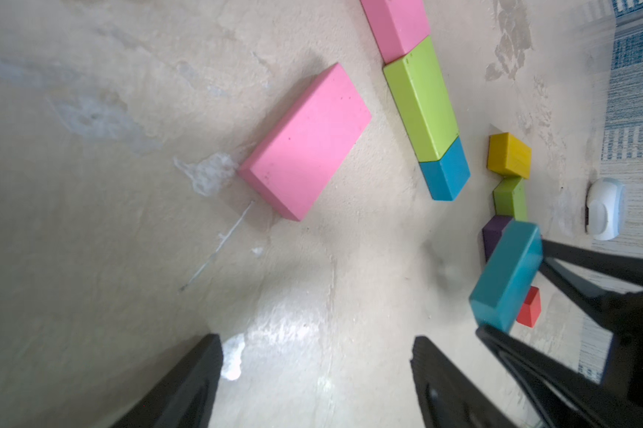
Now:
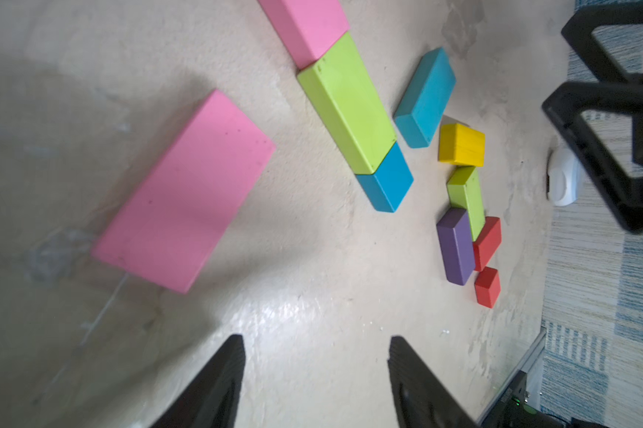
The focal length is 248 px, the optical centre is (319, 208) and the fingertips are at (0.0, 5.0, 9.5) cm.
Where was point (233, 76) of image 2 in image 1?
[339, 60]
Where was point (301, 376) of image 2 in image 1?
[362, 339]
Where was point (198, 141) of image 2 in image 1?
[323, 99]
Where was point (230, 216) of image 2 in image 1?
[336, 166]
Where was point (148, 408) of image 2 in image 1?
[250, 324]
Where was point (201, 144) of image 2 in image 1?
[325, 102]
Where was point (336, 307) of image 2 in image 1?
[394, 282]
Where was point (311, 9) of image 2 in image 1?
[404, 13]
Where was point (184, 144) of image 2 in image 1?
[315, 99]
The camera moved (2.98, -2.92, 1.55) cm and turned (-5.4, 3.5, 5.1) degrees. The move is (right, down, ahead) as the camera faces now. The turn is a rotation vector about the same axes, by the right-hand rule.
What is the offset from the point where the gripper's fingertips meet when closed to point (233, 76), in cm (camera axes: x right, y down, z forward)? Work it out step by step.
Same point in image 1: (339, 60)
Lens distortion: small
Without the rotation = (339, 60) rotated by (5.4, -3.5, -5.1) degrees = (309, 26)
Disparity in x = 309 − 233 = 76 px
Pixels from centre = 309 − 319 = -10 px
Depth = (focal length × move right − pixels from centre × move ahead) ÷ disparity = (248 × 2.98 − (-10) × 1.55) ÷ 76 = (739.04 − (-15.5)) ÷ 76 = 754.54 ÷ 76 = 9.9 cm
Right of the camera ≈ -3.5 cm
Down from the camera ≈ -5.0 cm
Offset = (right, down, depth) − fingertips = (-3.5, -5.0, 9.9) − (0.0, 5.0, 9.5) = (-3.5, -10.0, 0.4) cm
Would closing now pinch that exact spot? no
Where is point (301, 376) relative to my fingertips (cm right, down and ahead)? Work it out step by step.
Same point in image 1: (362, 339)
Lens distortion: small
Without the rotation = (362, 339) rotated by (5.4, -3.5, -5.1) degrees = (355, 306)
Disparity in y = 306 − 376 = -70 px
Pixels from centre = 306 − 208 = 98 px
Depth = (focal length × move down − pixels from centre × move ahead) ÷ disparity = (248 × (-2.92) − 98 × 1.55) ÷ (-70) = (-724.16 − 151.9) ÷ (-70) = -876.06 ÷ (-70) = 12.5 cm
Right of the camera ≈ -0.9 cm
Down from the camera ≈ 7.9 cm
Offset = (right, down, depth) − fingertips = (-0.9, 7.9, 12.5) − (0.0, 5.0, 9.5) = (-0.9, 2.9, 3.0) cm
Would closing now pinch that exact spot? no
